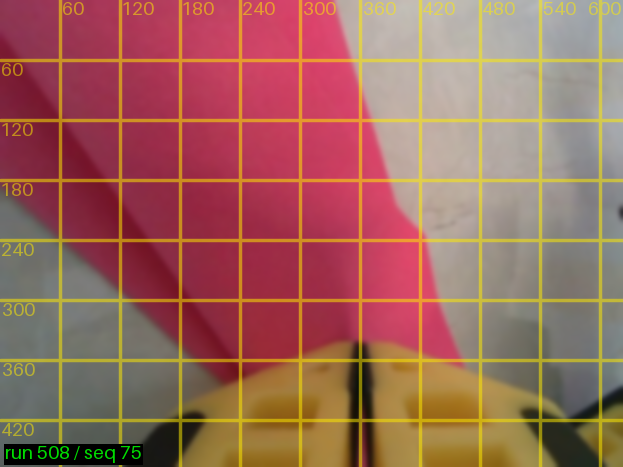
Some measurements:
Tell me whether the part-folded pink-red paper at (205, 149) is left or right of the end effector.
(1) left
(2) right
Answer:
1
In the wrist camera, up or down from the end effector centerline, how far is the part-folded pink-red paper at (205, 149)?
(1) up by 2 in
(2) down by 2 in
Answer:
1
